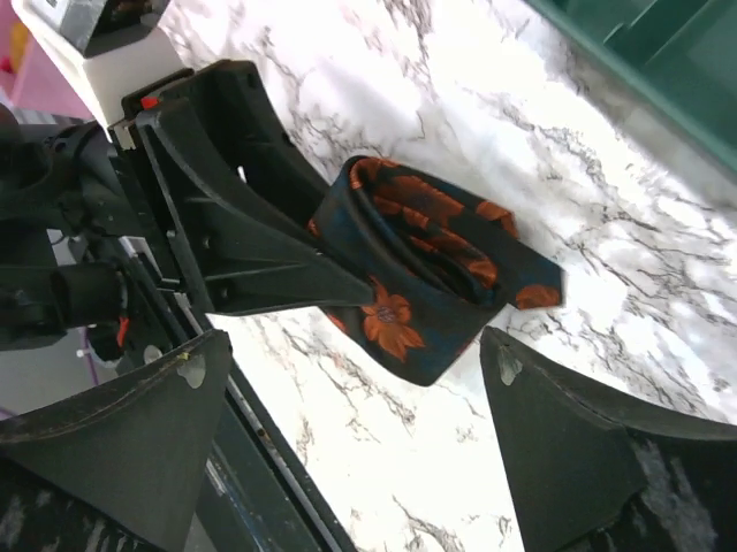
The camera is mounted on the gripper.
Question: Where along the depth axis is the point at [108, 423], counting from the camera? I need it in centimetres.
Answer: ~8.1 centimetres

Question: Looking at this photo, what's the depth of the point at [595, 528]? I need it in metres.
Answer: ~0.074 metres

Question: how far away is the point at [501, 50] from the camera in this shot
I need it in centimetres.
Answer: ~25.5 centimetres

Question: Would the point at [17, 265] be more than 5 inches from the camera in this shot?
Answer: yes

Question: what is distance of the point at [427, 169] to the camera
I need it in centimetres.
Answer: ~28.6 centimetres

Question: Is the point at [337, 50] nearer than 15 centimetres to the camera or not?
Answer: no

